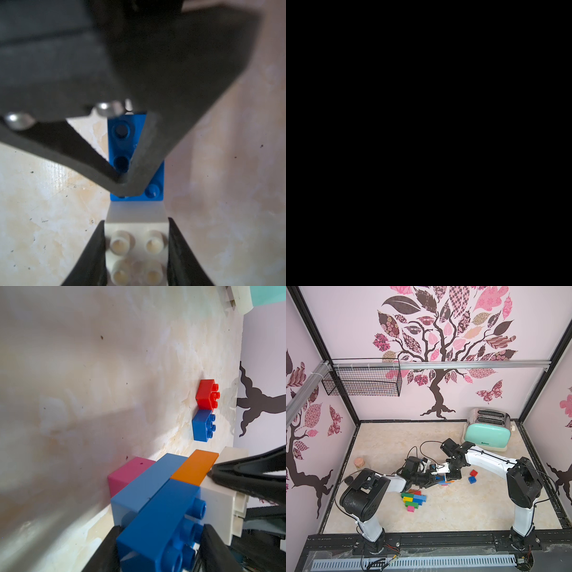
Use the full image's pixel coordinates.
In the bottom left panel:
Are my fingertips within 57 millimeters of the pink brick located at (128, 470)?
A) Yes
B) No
A
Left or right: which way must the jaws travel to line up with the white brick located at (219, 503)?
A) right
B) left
A
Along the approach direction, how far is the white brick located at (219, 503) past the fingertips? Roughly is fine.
11 millimeters
